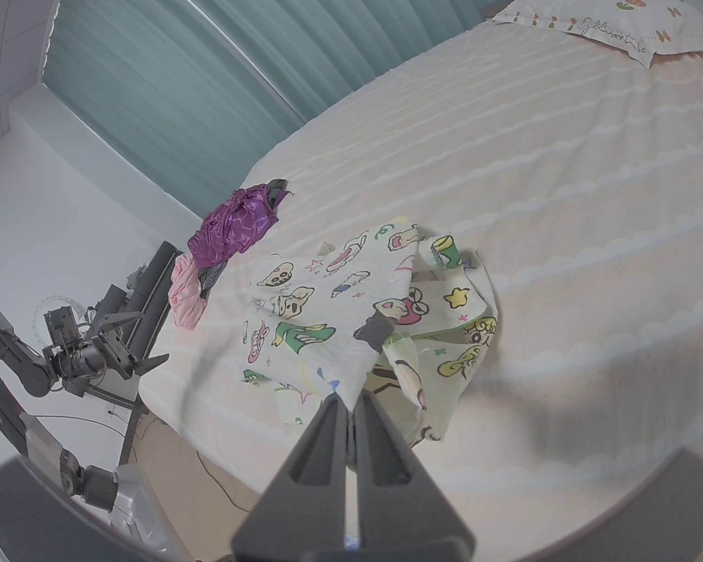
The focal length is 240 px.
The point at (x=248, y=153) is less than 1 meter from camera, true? no
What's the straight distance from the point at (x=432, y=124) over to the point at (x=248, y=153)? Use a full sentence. The segment joining the point at (x=432, y=124) and the point at (x=248, y=153) has a length of 1.725 meters.
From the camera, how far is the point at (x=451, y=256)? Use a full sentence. By my estimate, the point at (x=451, y=256) is 0.184 meters from the camera.
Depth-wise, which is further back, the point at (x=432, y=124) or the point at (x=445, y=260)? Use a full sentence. As for the point at (x=432, y=124) and the point at (x=445, y=260), the farther away is the point at (x=432, y=124).
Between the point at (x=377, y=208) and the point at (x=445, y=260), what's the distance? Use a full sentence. The straight-line distance between the point at (x=377, y=208) and the point at (x=445, y=260) is 0.193 meters.
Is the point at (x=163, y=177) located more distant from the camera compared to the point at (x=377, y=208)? yes
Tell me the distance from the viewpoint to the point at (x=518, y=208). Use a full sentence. The point at (x=518, y=208) lies at roughly 0.211 meters from the camera.
